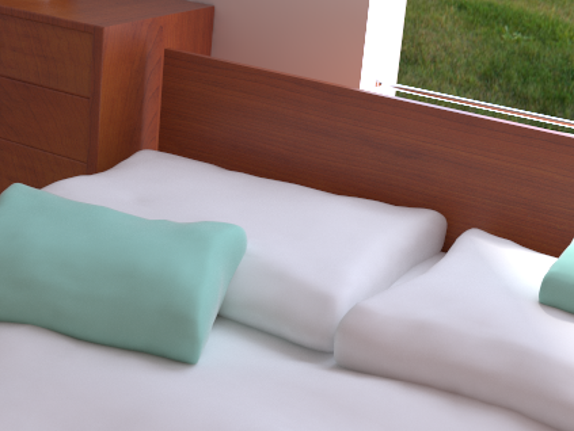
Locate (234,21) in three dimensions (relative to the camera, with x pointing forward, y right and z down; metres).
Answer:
(2.75, -0.12, -0.45)

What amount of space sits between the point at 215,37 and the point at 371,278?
99 cm

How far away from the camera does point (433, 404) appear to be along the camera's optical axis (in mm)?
1698

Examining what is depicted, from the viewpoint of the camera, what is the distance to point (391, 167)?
2353 millimetres

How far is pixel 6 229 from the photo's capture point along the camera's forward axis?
72.3 inches

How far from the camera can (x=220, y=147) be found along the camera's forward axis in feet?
8.36

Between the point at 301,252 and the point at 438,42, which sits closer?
the point at 301,252

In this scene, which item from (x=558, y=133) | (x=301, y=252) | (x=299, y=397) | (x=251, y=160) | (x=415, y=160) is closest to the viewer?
(x=299, y=397)

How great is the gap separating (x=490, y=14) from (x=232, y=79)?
2252 mm

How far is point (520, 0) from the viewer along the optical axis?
4464 millimetres

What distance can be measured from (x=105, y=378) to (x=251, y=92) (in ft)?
3.17

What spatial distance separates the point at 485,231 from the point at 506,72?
2380mm

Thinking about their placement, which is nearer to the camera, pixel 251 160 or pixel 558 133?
pixel 558 133

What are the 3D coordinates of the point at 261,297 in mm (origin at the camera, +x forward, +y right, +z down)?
(1898, -41, 128)

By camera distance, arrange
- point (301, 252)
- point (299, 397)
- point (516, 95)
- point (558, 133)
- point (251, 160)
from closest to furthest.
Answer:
point (299, 397) < point (301, 252) < point (558, 133) < point (251, 160) < point (516, 95)

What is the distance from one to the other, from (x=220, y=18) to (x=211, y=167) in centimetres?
52

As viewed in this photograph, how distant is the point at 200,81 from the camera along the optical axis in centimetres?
253

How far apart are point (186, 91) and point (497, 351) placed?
107 cm

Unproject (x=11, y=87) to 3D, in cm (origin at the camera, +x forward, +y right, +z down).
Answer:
(260, -61, -28)

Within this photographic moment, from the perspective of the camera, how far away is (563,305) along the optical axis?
1840 mm

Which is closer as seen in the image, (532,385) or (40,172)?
(532,385)

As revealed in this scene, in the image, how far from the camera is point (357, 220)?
2160 mm

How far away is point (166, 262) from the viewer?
180 cm
